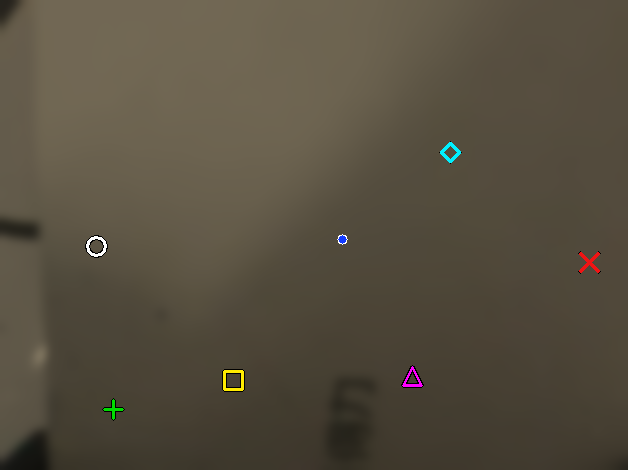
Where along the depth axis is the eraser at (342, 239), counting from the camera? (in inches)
4.1
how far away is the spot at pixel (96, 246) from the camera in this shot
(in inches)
4.1
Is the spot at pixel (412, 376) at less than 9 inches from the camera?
Yes.
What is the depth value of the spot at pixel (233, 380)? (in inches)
4.2
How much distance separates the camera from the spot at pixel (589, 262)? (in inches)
4.1
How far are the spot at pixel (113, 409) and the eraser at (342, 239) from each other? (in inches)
1.2
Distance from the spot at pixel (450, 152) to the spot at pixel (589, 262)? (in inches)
0.7
